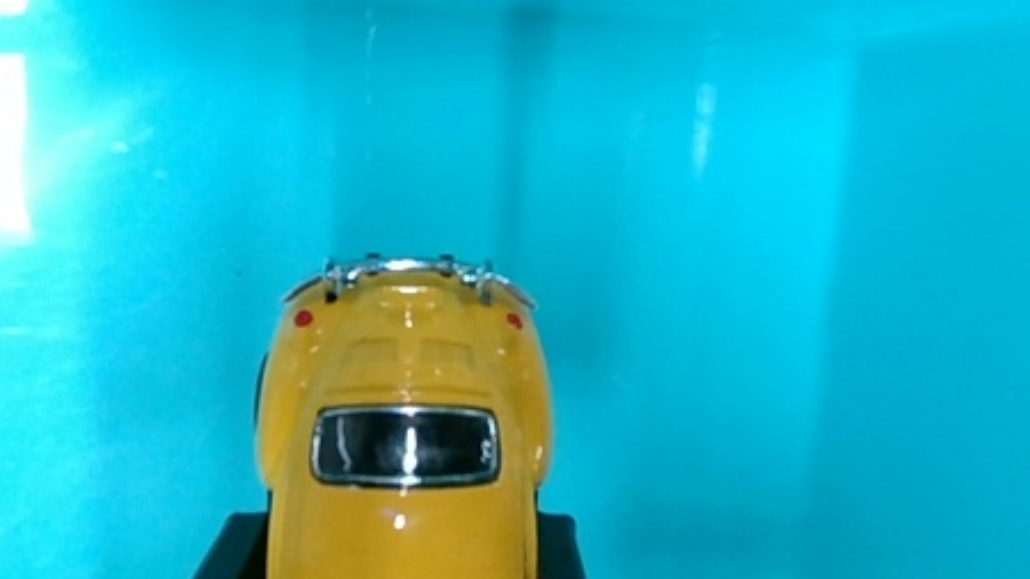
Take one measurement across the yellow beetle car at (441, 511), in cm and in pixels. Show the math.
Actual span ≈ 3.7 cm
Edge pixels: (271, 511), (534, 511)
Span in the image = 534 - 271 = 263 px
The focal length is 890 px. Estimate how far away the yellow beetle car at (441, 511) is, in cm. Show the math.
Distance from the camera = focal length · actual span / span in the image = 890 · 3.7 / 263 = 12.5 cm
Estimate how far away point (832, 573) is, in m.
0.25
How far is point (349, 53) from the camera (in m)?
0.20
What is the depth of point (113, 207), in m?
0.20
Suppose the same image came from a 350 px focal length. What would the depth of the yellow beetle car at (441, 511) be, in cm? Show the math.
Distance from the camera = focal length · actual span / span in the image = 350 · 3.7 / 263 = 4.9 cm
